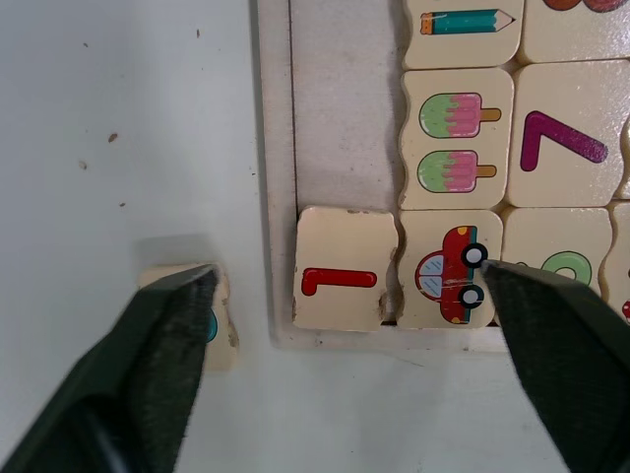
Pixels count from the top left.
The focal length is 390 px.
Which has the lower depth value, the point at 502,67 or the point at 545,365? point at 545,365
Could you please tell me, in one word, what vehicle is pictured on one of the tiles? Car
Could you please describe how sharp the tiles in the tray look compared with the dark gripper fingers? The tiles in the tray look fairly sharp, while the dark gripper fingers are blurry.
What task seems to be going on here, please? Placing puzzle tiles in a tray
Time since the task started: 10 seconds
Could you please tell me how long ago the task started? 10 seconds ago
From where this photo was taken, how far away is the spot at 224,319? Report lengths in centimetres. Roughly is fine. Leave out the unit. 12
From this vantage point, how far off is the point at 152,193? Report lengths in centimetres. Roughly is fine. Leave out the unit. 11
